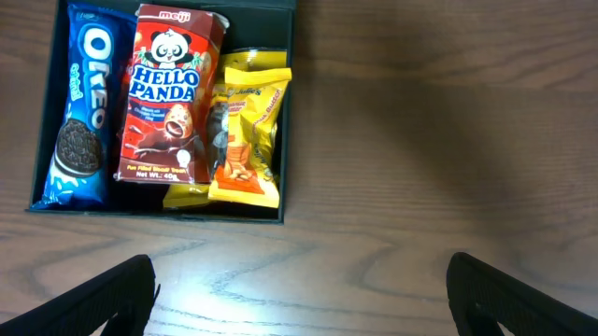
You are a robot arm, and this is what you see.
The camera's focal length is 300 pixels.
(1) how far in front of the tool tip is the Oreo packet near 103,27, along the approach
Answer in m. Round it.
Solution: 0.20 metres more.
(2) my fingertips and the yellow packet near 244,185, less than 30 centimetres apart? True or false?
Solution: true
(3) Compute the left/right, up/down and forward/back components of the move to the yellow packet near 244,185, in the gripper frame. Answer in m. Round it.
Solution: The gripper should go 0.04 metres left, 0.04 metres down and 0.14 metres forward.
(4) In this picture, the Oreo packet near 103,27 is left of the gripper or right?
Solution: That's left.
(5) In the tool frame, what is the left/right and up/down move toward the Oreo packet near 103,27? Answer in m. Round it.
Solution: To center the Oreo packet near 103,27 on the tool axis, the gripper moves 0.16 metres left and 0.07 metres up.
